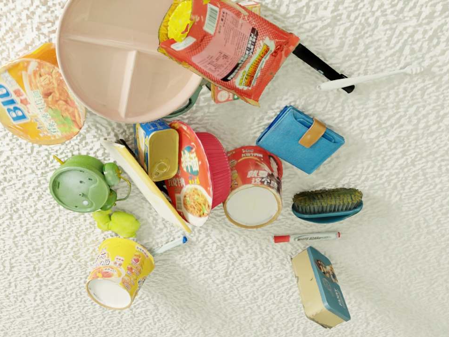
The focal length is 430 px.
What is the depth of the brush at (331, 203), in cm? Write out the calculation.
Edge pixels: (291, 209), (363, 203)
Real size across the view ~ 14.8 cm
Size in the image = sqrt((363 - 291)**2 + (209 - 203)**2) = 72 px
Depth = focal length * real size / size in the image = 430 * 14.8 / 72 = 88.4 cm
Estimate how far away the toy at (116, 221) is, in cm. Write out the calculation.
Edge pixels: (92, 214), (138, 229)
Real size across the view ~ 10.6 cm
Size in the image = sqrt((138 - 92)**2 + (229 - 214)**2) = 48 px
Depth = focal length * real size / size in the image = 430 * 10.6 / 48 = 95.0 cm
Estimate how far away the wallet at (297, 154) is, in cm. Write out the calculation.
Edge pixels: (271, 121), (330, 156)
Real size across the view ~ 12.7 cm
Size in the image = sqrt((330 - 271)**2 + (156 - 121)**2) = 69 px
Depth = focal length * real size / size in the image = 430 * 12.7 / 69 = 79.1 cm
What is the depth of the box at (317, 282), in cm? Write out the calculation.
Edge pixels: (304, 249), (332, 327)
Real size across the view ~ 18.2 cm
Size in the image = sqrt((332 - 304)**2 + (327 - 249)**2) = 83 px
Depth = focal length * real size / size in the image = 430 * 18.2 / 83 = 94.3 cm
